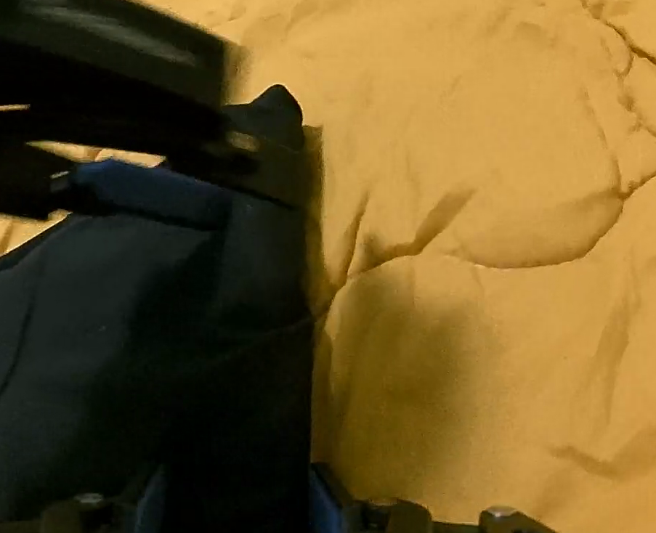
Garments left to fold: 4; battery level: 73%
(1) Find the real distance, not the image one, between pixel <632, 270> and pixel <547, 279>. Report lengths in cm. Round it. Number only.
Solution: 3
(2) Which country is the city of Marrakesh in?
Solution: Marrakesh is in Morocco.
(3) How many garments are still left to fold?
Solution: 4 garments
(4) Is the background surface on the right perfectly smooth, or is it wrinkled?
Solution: It is wrinkled
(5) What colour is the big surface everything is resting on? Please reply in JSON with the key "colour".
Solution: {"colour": "yellow"}
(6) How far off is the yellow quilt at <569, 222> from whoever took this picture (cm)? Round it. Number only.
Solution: 16
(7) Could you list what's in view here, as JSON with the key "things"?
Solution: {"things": ["dark fabric item", "yellow quilted cloth", "black gripper parts"]}
